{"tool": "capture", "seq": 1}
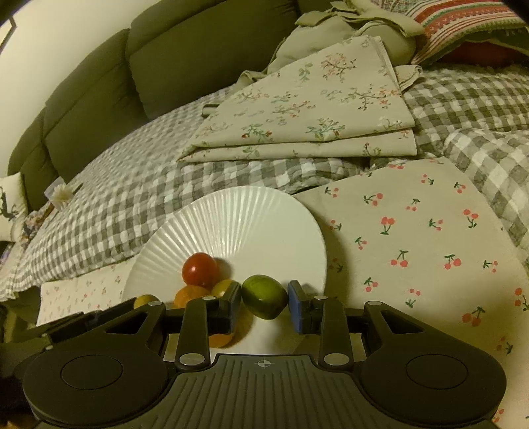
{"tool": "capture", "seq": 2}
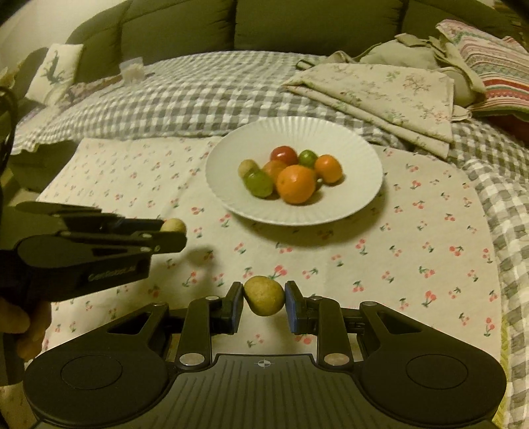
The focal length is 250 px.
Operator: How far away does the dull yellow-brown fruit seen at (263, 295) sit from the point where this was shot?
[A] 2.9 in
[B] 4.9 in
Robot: [B]
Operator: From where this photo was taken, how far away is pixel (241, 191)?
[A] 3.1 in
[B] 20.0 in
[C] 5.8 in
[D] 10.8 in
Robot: [D]
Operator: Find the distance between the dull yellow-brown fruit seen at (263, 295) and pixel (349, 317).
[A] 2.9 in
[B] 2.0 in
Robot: [B]
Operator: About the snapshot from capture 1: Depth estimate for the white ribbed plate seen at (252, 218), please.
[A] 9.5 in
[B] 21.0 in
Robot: [A]
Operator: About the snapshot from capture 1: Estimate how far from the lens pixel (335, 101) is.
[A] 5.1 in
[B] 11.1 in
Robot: [B]
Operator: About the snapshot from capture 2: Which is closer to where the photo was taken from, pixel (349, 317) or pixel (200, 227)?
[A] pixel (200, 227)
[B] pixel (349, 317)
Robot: [B]
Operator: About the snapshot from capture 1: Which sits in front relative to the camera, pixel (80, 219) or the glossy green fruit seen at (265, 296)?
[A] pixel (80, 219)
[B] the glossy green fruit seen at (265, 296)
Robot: [B]
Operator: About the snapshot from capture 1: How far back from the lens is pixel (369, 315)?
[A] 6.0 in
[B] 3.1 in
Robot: [B]
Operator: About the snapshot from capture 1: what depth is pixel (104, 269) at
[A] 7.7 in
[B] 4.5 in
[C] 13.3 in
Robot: [C]
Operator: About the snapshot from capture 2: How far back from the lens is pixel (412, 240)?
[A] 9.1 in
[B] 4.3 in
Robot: [A]
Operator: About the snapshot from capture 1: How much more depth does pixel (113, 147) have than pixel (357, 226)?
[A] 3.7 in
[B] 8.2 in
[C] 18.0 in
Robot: [C]
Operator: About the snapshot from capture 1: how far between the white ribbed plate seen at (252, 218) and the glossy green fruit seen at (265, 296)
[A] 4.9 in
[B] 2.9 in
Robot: [A]
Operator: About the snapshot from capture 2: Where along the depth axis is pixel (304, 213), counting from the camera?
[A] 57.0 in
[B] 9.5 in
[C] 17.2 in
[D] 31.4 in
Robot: [B]
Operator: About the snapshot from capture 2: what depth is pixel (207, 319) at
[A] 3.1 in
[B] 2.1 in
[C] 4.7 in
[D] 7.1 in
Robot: [A]
